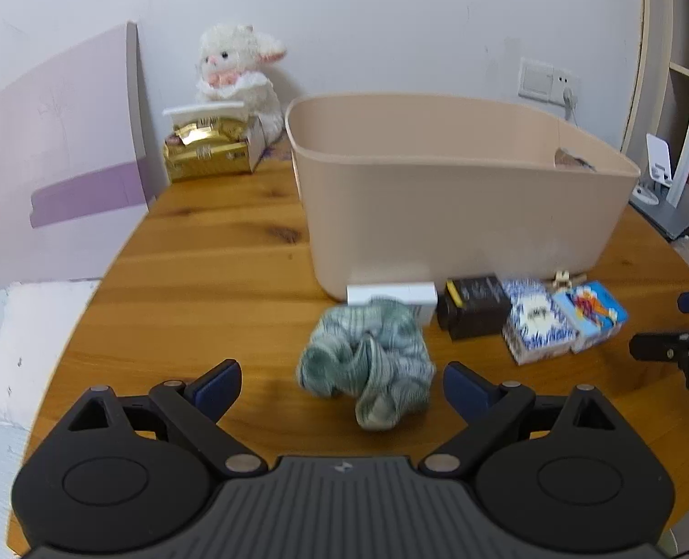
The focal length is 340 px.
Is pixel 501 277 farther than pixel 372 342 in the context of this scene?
Yes

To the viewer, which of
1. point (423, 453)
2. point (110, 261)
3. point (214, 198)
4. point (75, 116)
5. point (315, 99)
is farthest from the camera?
point (110, 261)

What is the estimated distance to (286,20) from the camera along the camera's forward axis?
1.590ft

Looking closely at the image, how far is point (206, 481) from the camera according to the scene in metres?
0.052

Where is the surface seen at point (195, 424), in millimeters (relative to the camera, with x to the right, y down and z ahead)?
(-37, 36, 72)

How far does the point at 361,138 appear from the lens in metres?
0.343

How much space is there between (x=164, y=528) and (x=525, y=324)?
0.231 meters

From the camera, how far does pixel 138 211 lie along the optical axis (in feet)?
1.954

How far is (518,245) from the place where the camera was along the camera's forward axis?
0.217 metres

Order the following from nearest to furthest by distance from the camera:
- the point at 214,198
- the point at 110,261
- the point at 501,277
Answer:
the point at 501,277, the point at 214,198, the point at 110,261

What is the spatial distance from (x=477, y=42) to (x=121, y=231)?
2.755 ft

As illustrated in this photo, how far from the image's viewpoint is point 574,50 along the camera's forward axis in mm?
505

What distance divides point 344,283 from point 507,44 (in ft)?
2.177

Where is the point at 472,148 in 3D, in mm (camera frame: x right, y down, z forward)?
(152, -157, 363)

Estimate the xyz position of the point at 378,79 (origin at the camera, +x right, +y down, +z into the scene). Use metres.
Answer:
(0.065, -0.388, 0.573)

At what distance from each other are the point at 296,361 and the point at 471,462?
0.559 feet

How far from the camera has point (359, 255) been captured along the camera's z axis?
0.212 metres

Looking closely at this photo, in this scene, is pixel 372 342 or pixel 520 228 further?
pixel 520 228

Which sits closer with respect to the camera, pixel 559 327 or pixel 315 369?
pixel 315 369

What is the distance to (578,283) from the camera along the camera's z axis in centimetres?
25.2

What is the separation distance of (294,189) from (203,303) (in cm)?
20.3

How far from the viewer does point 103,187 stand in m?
0.556

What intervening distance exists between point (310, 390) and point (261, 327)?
7.9 cm
